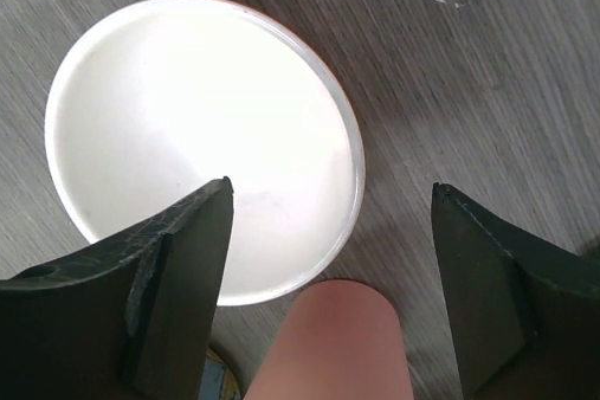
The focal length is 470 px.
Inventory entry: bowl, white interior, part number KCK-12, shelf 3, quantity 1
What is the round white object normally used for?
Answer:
It is a bowl, normally used for holding or serving food.
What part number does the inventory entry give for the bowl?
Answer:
KCK-12
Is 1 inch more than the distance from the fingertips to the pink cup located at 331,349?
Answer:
no
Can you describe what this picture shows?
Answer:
Two dark gripper fingers are over a grey wood-grain surface holding a round white bowl and a smooth pink object.
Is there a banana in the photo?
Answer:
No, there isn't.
